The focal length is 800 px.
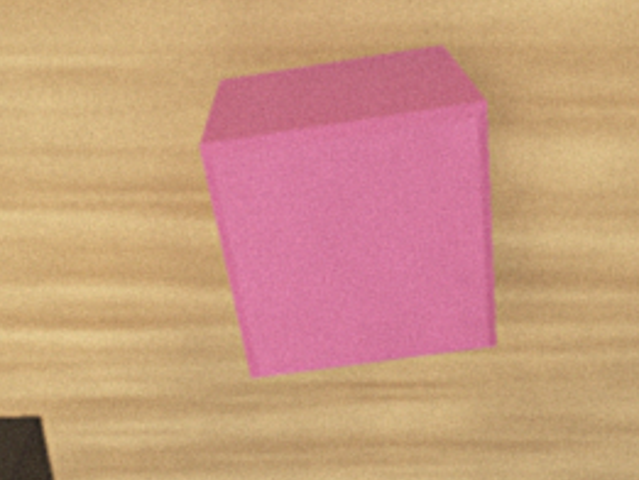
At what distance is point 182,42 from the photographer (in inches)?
4.76

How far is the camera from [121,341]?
5.61 inches

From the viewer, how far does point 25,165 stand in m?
0.13

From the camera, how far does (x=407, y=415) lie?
15.1 cm

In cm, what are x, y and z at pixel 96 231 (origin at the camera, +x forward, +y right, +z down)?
(13.3, -3.7, -0.1)

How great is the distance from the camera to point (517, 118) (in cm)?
12.7

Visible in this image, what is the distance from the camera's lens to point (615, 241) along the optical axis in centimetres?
13.7

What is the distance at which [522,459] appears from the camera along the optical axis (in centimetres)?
15.6

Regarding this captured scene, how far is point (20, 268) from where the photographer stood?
0.14 meters
